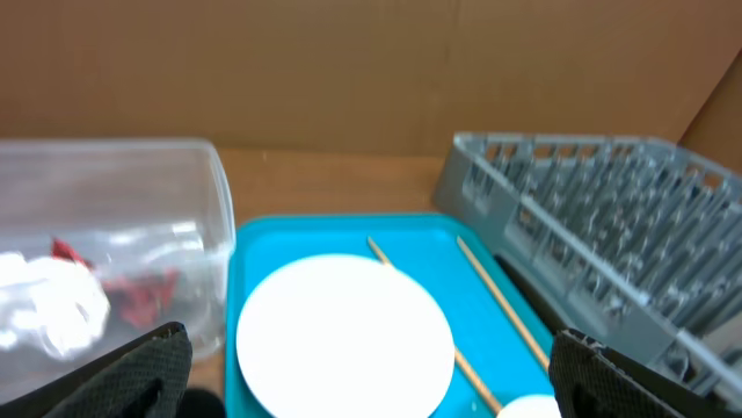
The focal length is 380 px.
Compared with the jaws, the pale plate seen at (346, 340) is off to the left.
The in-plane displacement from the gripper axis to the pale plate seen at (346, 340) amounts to 2.2 cm left and 18.0 cm down.
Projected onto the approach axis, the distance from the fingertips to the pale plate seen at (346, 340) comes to 17.9 cm.
